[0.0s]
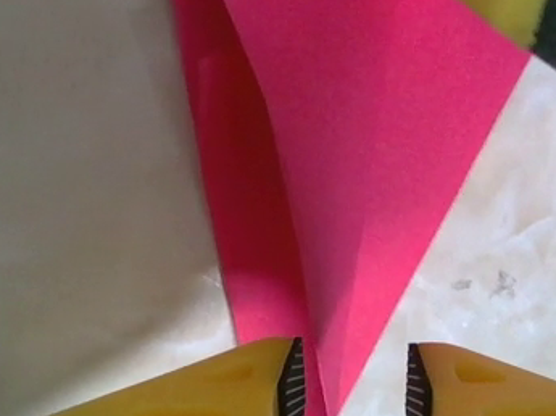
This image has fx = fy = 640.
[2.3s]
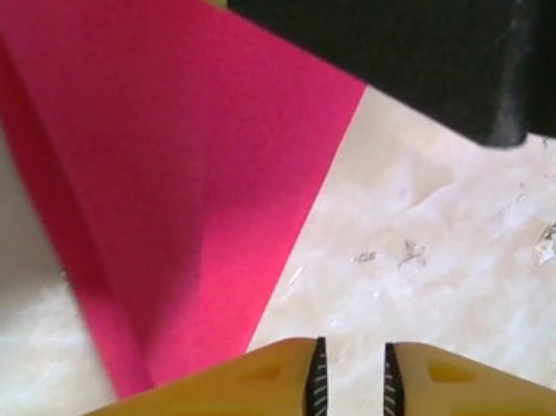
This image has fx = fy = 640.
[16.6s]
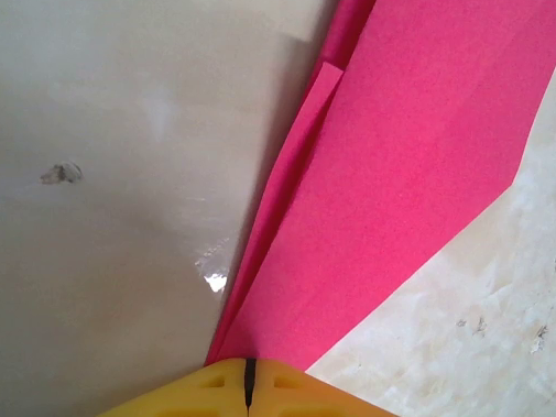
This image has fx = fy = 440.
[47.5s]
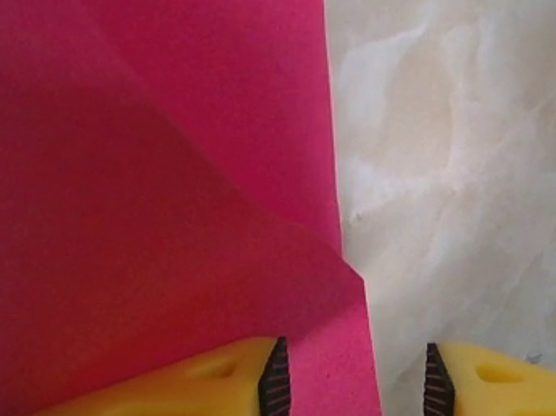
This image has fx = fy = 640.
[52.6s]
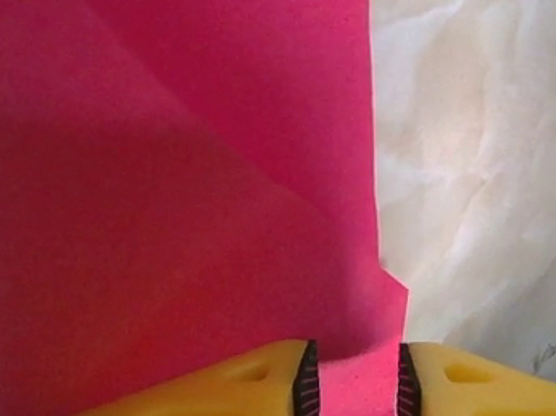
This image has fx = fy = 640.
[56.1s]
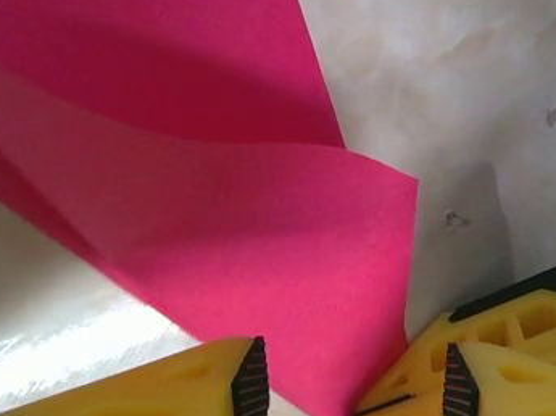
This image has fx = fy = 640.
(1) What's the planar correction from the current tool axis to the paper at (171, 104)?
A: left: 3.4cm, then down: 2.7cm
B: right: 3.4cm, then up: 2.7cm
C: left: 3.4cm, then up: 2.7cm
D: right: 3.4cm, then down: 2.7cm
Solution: C
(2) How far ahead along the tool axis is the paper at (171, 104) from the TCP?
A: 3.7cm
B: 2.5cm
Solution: A
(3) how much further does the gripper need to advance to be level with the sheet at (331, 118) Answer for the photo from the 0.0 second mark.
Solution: 2.7cm
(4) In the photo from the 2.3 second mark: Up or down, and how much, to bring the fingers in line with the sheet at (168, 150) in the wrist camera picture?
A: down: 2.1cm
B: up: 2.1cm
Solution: B
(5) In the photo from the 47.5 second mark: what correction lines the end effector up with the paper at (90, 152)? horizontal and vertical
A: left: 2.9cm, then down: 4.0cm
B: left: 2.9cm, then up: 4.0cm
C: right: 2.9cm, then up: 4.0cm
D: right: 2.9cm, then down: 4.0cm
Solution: B
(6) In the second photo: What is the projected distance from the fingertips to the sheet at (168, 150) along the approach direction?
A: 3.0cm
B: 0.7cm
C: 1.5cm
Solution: A
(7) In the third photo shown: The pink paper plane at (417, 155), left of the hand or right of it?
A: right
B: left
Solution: A
